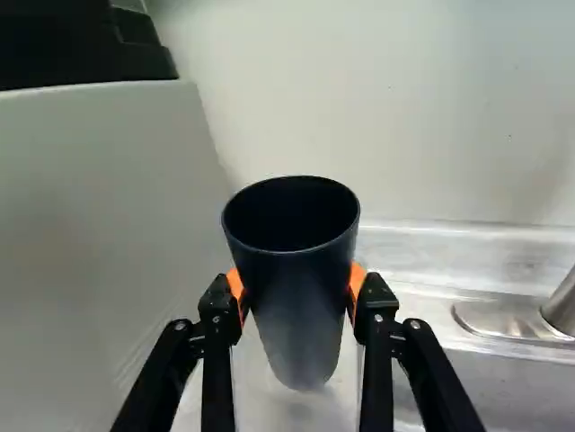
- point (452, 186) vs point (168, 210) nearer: Point (168, 210).
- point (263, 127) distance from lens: 0.353 m.
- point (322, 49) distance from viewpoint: 0.279 m.
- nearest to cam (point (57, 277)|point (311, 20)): Point (57, 277).
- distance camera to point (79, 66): 0.168 m.
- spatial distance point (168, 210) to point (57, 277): 0.111 m.
